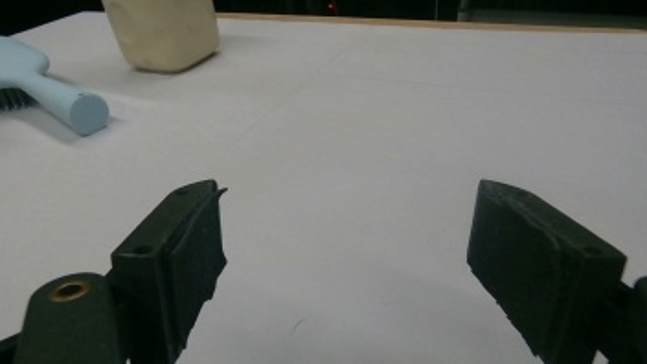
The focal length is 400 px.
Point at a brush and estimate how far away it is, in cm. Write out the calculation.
Position in the image: (15, 78)
Edge pixels: (14, 109), (31, 48)
Apparent size = sqrt((31 - 14)**2 + (109 - 48)**2) = 63 px
True size ~ 5.6 cm
Distance from the camera = focal length * true size / apparent size = 400 * 5.6 / 63 = 35.6 cm
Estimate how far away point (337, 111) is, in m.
0.293
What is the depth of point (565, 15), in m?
1.367
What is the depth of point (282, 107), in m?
0.306
